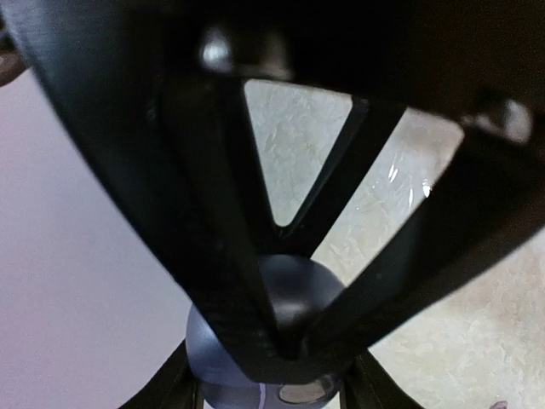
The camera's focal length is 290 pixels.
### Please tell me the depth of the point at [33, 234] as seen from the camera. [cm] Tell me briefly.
Approximately 28.2 cm.

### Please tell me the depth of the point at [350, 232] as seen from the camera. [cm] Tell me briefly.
Approximately 35.2 cm.

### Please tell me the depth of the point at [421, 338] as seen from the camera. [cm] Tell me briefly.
Approximately 29.4 cm.

